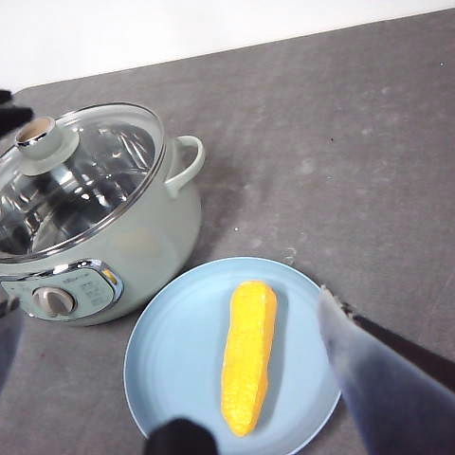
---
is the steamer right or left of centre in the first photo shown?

left

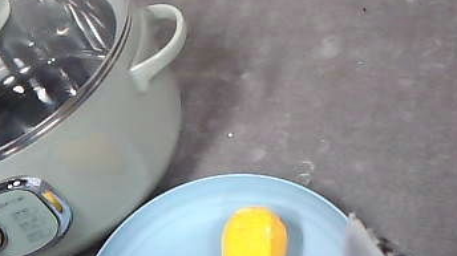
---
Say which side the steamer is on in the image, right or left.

left

